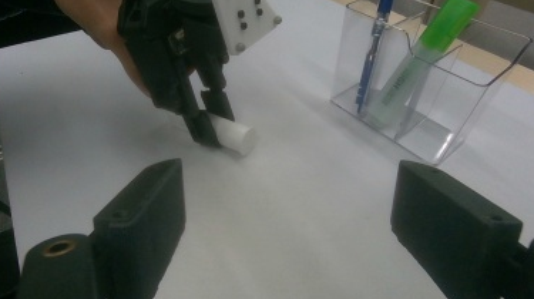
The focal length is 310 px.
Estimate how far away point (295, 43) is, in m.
0.424
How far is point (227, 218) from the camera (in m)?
0.240
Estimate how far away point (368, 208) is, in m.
0.245
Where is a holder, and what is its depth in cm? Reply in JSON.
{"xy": [454, 88], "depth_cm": 22.3}
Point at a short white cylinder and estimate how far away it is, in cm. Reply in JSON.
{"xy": [237, 135], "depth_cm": 27.0}
